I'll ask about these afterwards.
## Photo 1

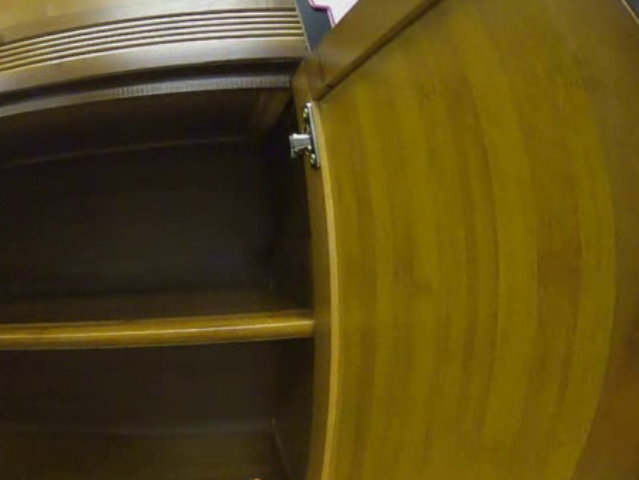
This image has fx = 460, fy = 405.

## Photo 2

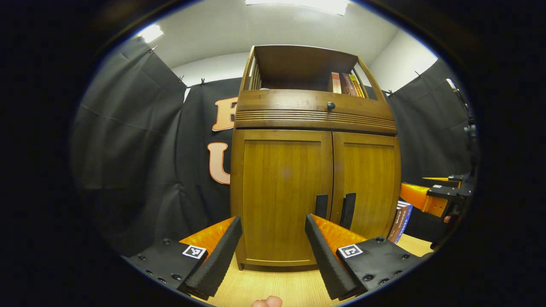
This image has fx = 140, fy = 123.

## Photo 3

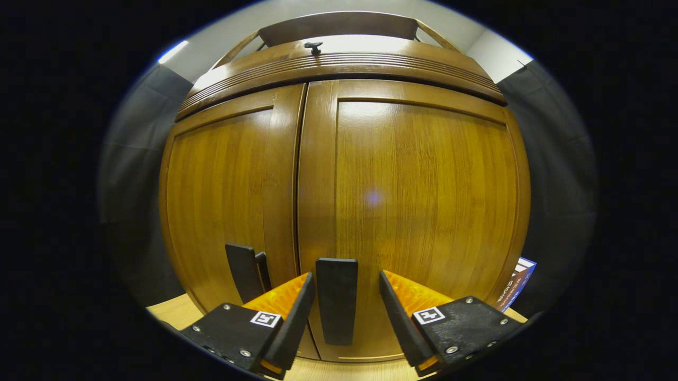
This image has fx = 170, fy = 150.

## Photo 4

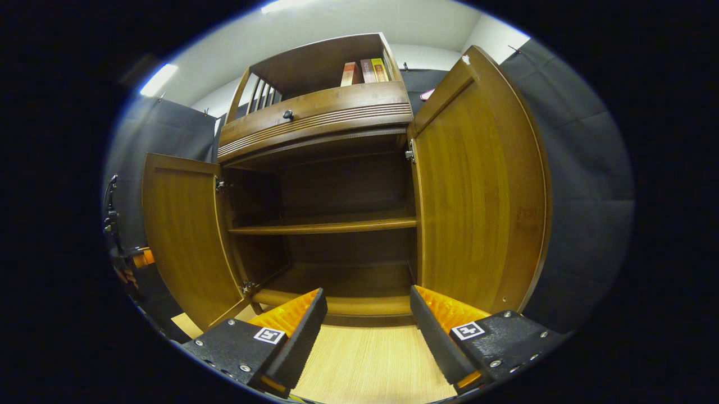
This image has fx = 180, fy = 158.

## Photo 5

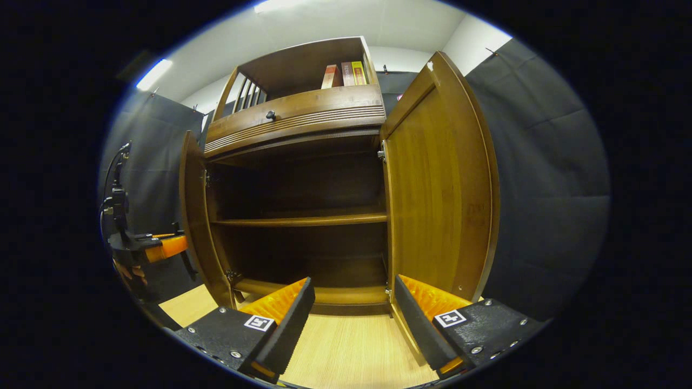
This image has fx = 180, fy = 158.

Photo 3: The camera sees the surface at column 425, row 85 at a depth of 5.7 inches.
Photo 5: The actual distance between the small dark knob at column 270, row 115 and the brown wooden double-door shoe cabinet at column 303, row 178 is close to 16.5 inches.
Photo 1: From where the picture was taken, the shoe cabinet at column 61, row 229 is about 25.1 inches away.
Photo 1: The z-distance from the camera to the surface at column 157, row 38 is 13.4 inches.
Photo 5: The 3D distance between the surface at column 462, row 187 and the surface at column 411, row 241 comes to 6.5 inches.
